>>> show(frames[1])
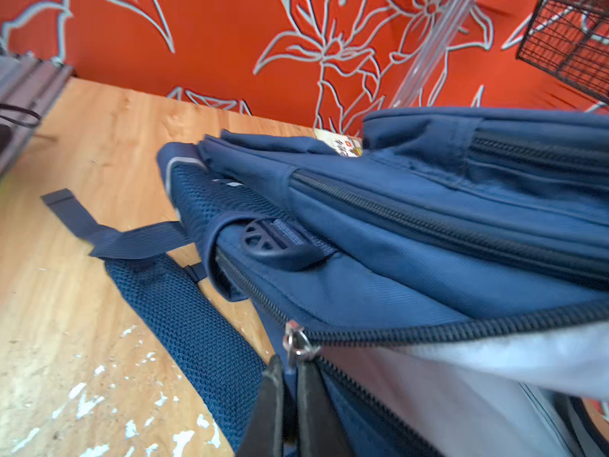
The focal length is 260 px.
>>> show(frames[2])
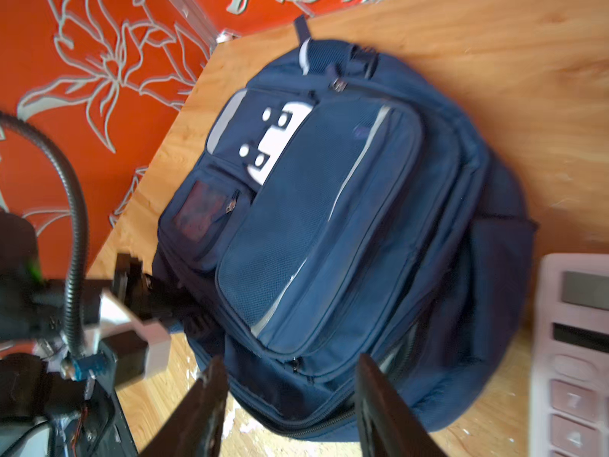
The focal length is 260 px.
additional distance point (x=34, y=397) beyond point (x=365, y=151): 5 inches
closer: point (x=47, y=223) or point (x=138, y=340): point (x=138, y=340)
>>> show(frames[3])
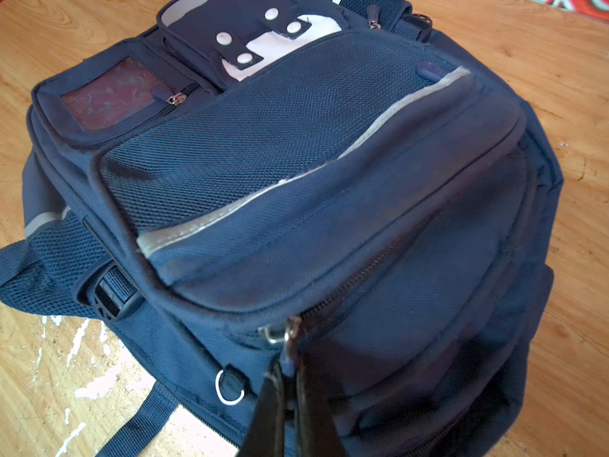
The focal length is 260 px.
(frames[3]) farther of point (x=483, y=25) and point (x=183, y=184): point (x=483, y=25)
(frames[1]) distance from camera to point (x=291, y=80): 23 inches
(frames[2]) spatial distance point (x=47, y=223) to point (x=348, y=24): 30 inches
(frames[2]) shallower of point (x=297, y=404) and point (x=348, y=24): point (x=297, y=404)
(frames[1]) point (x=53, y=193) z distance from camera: 11 inches
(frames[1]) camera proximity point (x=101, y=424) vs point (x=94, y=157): point (x=101, y=424)
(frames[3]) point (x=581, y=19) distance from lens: 12 inches
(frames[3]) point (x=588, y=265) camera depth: 9 inches
